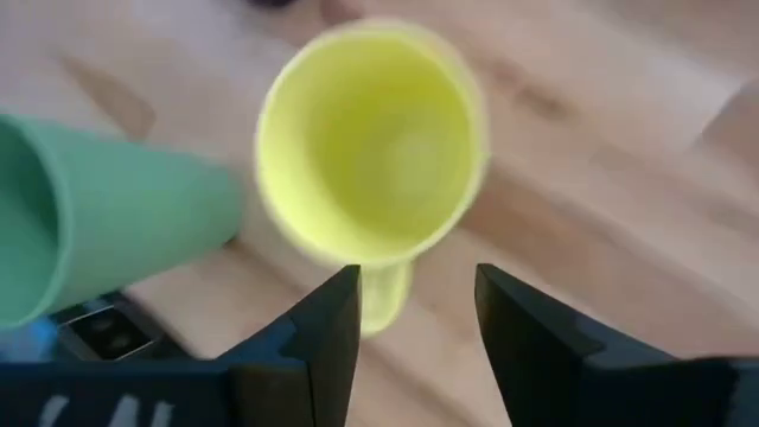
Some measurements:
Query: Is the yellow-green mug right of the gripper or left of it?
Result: left
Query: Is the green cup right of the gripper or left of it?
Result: left
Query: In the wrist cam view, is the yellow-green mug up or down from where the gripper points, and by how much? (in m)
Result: up: 0.013
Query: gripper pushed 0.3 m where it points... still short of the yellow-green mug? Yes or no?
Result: no
